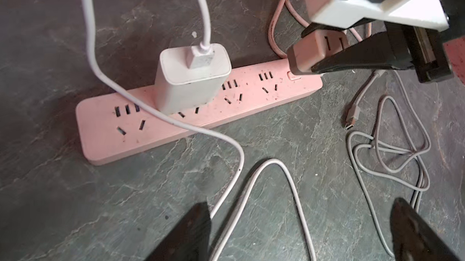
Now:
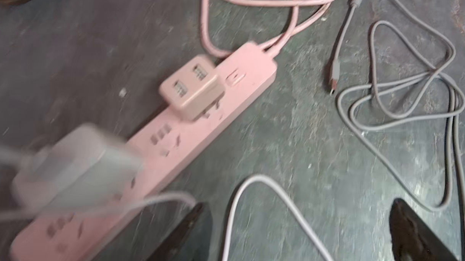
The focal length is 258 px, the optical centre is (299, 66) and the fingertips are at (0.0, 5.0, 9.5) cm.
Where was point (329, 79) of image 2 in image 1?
[347, 117]
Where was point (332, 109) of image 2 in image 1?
[343, 140]
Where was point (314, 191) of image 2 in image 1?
[315, 196]
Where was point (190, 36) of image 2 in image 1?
[259, 24]
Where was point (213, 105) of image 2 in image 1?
[273, 87]
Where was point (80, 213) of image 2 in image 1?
[149, 110]
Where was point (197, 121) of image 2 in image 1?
[259, 91]
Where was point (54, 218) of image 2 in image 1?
[123, 103]
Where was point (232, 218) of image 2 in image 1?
[252, 185]
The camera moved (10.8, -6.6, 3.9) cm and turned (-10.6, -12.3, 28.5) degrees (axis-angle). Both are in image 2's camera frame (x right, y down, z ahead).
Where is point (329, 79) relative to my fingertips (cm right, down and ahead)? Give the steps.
Same point in image 1: (347, 117)
Lens distortion: small
Corrected for the turn = (347, 117) rotated by (10.6, 12.3, -28.5) degrees = (413, 27)
Shift in x = 413 − 329 = 84 px
Pixels from centre = 413 − 299 = 114 px
Depth = (focal length × move right − pixels from centre × move ahead) / shift = (258 × 10.8 − 114 × 3.9) / 84 = (2786.4 − 444.6) / 84 = 2341.8 / 84 = 27.9 cm
Right of the camera = (x − centre x) × depth / focal length = (329 − 299) × 27.9 / 258 = 3.2 cm
Down from the camera = (y − centre y) × depth / focal length = (79 − 66) × 27.9 / 258 = 1.4 cm
Offset = (right, down, depth) − fingertips = (3.2, 1.4, 27.9) − (0.0, 5.0, 9.5) = (3.2, -3.6, 18.4) cm
Between the fingers? no
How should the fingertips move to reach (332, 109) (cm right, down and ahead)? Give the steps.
Same point in image 1: (343, 140)
Lens distortion: small
Corrected for the turn = (343, 140) rotated by (10.6, 12.3, -28.5) degrees = (419, 51)
Shift in x = 419 − 332 = 87 px
Pixels from centre = 419 − 299 = 120 px
Depth = (focal length × move right − pixels from centre × move ahead) / shift = (258 × 10.8 − 120 × 3.9) / 87 = (2786.4 − 468) / 87 = 2318.4 / 87 = 26.6 cm
Right of the camera ≈ 3.4 cm
Down from the camera ≈ 4.1 cm
Offset = (right, down, depth) − fingertips = (3.4, 4.1, 26.6) − (0.0, 5.0, 9.5) = (3.4, -0.9, 17.1) cm
Between the fingers? no
